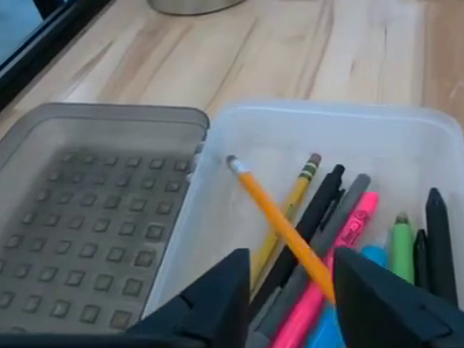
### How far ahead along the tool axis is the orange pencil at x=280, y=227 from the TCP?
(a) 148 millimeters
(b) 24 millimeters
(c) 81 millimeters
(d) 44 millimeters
c

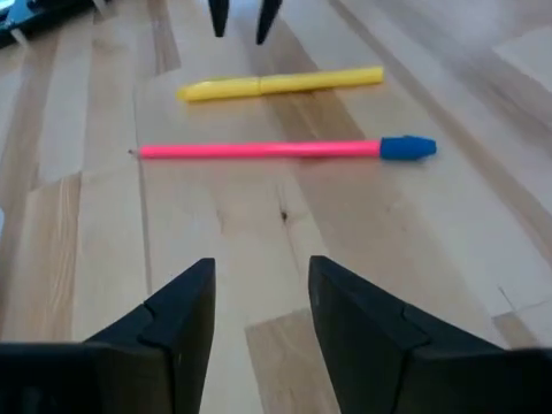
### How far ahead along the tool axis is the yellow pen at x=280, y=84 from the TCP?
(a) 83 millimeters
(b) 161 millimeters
b

